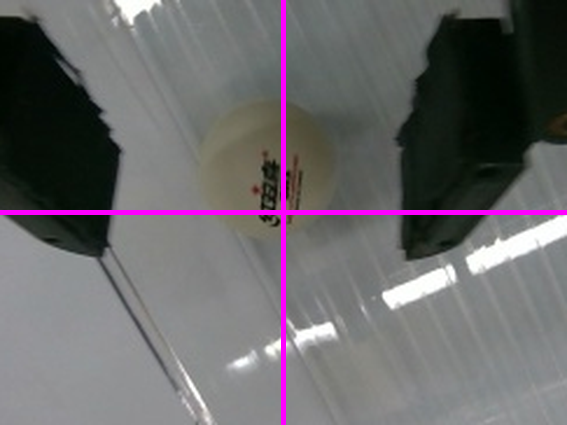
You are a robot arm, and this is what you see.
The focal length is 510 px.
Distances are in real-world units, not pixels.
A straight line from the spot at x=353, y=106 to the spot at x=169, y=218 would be 7.4cm long.
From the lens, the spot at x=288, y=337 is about 18.2cm away.
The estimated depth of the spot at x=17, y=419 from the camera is 20.5cm.
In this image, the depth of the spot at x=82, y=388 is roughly 19.8cm.
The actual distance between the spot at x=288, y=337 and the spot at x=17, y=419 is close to 11.9cm.
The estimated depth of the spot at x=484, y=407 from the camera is 17.6cm.
